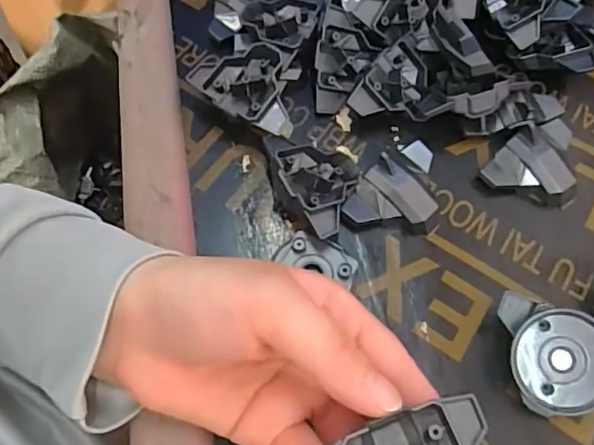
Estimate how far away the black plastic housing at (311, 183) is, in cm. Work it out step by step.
Edge pixels: (311, 144), (311, 234)
Physical span ~ 4.5 cm
Span in pixels = 234 - 144 = 90 px
Focal length ~ 530 px
Depth = focal length * physical span / span in pixels = 530 * 4.5 / 90 = 26.5 cm
